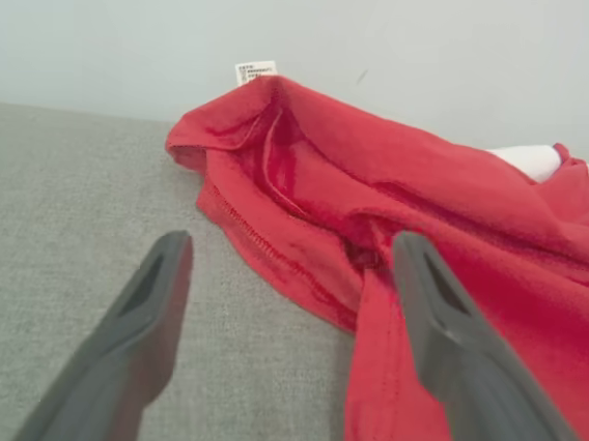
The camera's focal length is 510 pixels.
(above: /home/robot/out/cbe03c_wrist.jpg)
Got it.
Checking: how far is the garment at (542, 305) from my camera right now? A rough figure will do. ~23 cm
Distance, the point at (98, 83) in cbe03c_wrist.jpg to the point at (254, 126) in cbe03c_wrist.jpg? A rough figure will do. ~31 cm
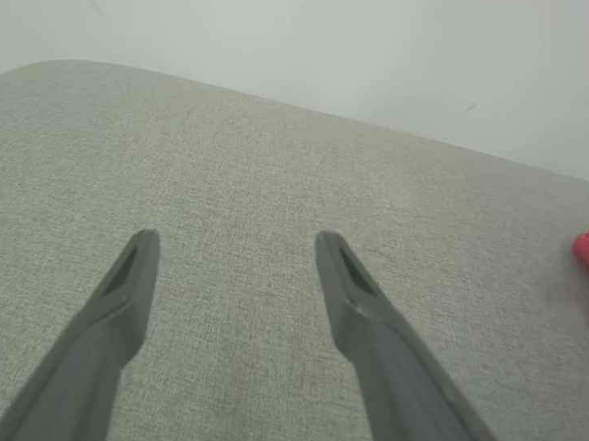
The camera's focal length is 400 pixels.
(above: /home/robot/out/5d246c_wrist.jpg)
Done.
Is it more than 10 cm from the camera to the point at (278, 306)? Yes
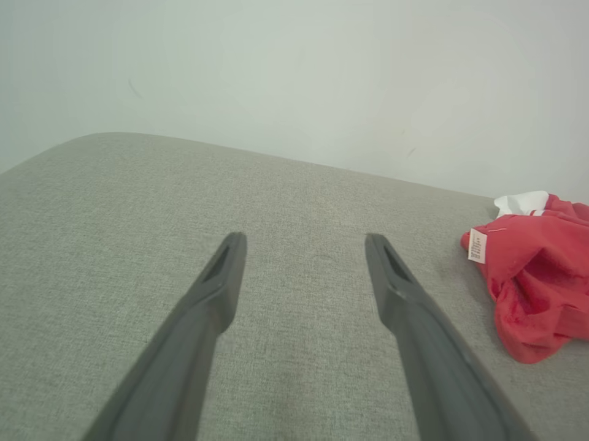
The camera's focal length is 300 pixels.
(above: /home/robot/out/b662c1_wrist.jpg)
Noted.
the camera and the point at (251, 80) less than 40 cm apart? No
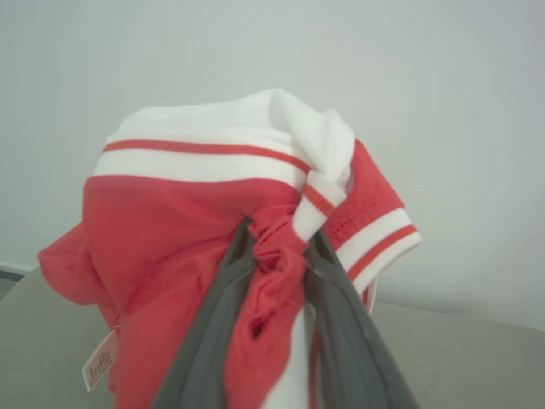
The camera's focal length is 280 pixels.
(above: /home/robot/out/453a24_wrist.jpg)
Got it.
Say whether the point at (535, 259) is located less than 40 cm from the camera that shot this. No
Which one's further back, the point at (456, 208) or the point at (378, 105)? The point at (456, 208)
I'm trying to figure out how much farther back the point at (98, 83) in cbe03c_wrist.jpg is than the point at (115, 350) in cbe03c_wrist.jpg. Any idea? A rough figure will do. ~44 cm
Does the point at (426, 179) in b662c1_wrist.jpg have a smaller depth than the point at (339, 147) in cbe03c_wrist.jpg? No
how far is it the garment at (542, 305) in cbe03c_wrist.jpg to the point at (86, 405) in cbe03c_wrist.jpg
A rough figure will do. ~21 cm
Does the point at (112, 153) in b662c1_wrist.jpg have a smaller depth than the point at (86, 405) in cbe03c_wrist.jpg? No
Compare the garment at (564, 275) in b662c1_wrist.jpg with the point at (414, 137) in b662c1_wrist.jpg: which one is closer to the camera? The garment at (564, 275) in b662c1_wrist.jpg
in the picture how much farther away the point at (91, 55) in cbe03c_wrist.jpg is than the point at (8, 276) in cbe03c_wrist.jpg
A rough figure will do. ~30 cm
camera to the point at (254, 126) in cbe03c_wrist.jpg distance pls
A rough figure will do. ~29 cm
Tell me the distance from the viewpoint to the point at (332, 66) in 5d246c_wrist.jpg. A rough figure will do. ~60 cm
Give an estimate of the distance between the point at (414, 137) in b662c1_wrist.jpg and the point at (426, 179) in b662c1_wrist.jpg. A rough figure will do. ~10 cm
